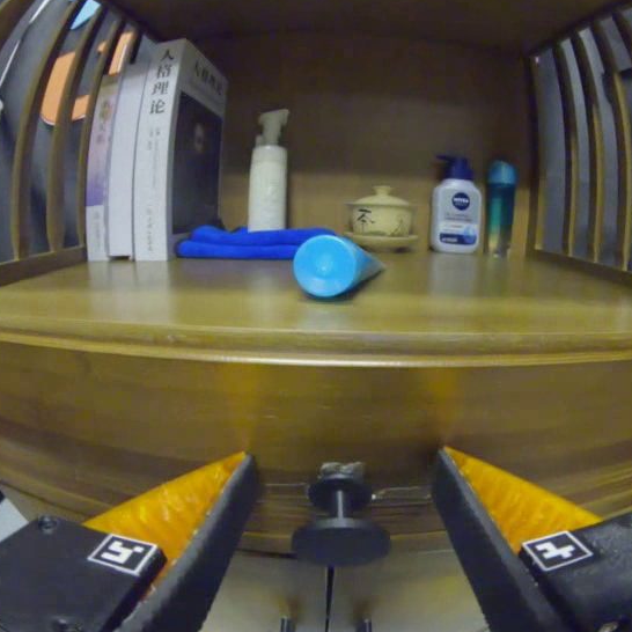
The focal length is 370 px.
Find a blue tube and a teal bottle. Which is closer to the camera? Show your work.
Blue tube: at (336, 265), depth ≈ 17.1 cm
Teal bottle: at (500, 203), depth ≈ 43.8 cm
Depths: 17.1 < 43.8
Closer: blue tube
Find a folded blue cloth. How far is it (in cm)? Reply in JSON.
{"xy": [249, 240], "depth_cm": 33.1}
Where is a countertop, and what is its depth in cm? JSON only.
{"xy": [336, 313], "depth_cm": 15.5}
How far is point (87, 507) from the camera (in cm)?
14.8
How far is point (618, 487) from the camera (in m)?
0.153
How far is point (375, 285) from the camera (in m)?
0.217
